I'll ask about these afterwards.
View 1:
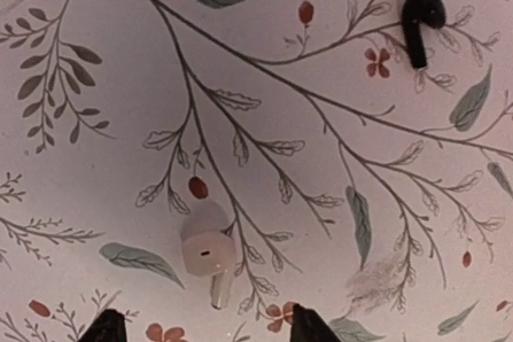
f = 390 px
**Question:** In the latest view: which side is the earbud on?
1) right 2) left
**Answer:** 1) right

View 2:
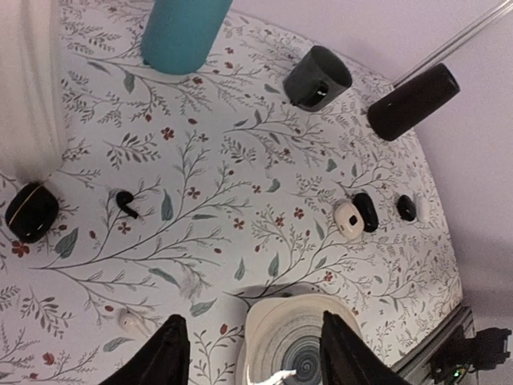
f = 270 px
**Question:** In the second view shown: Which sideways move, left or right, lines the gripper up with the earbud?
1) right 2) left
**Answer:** 2) left

